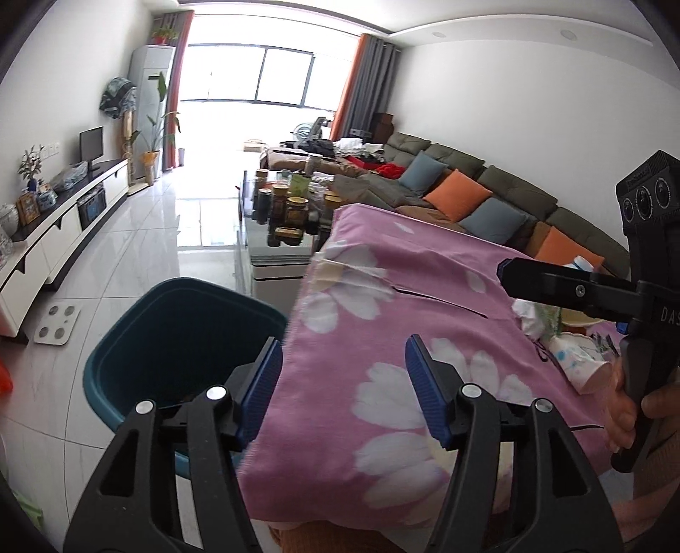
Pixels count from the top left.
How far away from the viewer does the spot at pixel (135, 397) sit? 7.4 inches
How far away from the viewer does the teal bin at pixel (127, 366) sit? 7.2 inches
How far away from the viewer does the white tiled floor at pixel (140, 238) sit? 55.6 inches
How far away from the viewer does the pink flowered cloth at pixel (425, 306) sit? 9.9 inches
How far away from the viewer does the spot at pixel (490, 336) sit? 9.0 inches
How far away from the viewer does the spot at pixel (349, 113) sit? 122.6 inches
